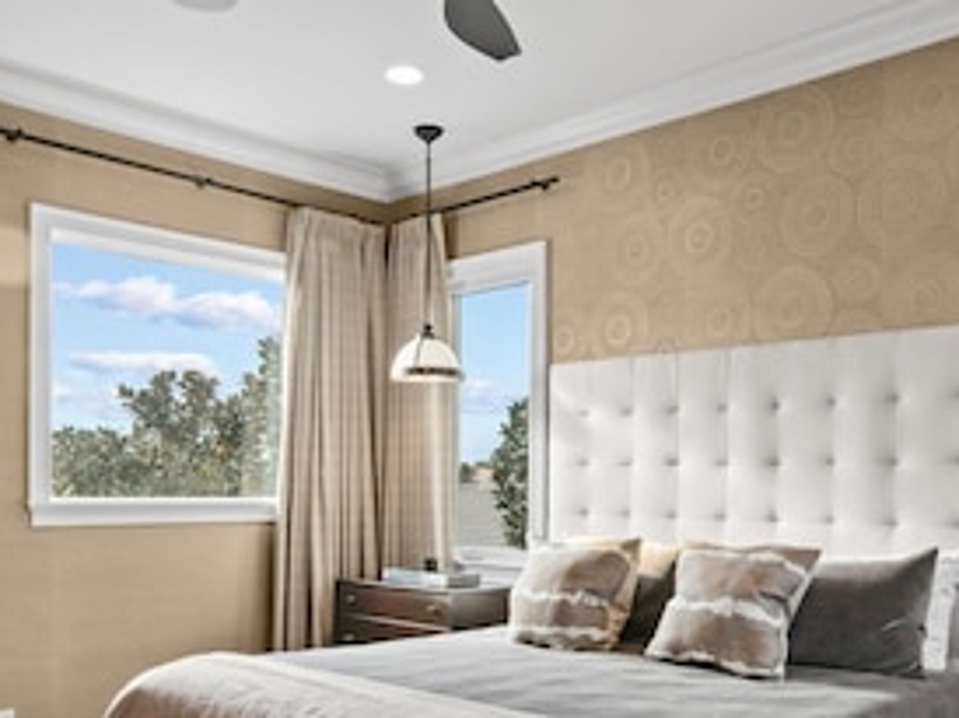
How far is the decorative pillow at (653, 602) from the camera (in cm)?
362.4
